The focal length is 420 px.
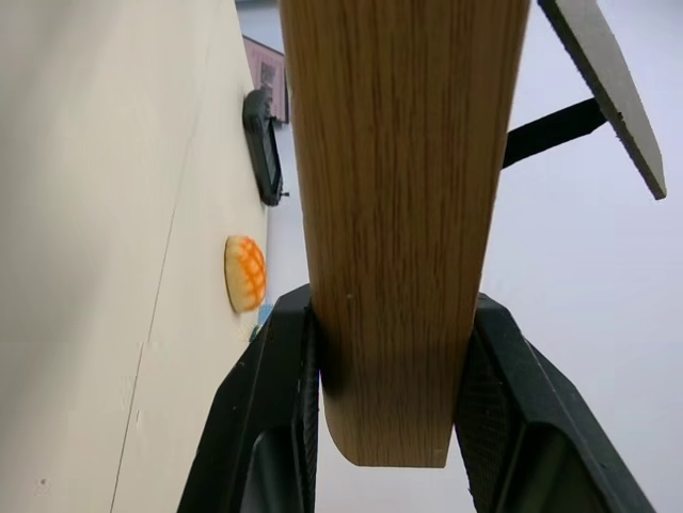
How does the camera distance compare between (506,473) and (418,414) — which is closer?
(506,473)

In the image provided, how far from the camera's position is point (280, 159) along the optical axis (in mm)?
718

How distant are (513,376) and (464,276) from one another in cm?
1.7

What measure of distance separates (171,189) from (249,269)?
0.138m

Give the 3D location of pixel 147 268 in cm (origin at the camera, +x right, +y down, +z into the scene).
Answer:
(-11.4, 0.8, 25.3)

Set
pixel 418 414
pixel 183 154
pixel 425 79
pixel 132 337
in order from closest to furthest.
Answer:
1. pixel 425 79
2. pixel 418 414
3. pixel 132 337
4. pixel 183 154

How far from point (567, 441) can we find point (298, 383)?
38mm

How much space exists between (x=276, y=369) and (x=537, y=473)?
4.1 cm

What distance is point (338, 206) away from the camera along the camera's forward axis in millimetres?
64

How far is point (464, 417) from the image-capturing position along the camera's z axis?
8.0 cm

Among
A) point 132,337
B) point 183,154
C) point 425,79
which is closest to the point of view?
point 425,79

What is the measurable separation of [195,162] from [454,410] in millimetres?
333

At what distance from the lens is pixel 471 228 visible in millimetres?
63

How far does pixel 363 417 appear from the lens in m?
0.089

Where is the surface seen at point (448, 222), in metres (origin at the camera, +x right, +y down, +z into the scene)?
(0.017, -0.005, 0.063)

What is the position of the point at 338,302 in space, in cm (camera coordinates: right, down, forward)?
(0.1, 0.8, 7.1)

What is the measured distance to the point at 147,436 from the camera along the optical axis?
23.4 centimetres

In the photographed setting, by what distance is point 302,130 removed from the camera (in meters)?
0.061

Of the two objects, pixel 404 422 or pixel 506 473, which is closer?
pixel 506 473

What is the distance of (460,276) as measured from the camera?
0.067m

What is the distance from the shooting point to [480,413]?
0.070 meters

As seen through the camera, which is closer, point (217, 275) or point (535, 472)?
point (535, 472)

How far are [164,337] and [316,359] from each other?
0.221m
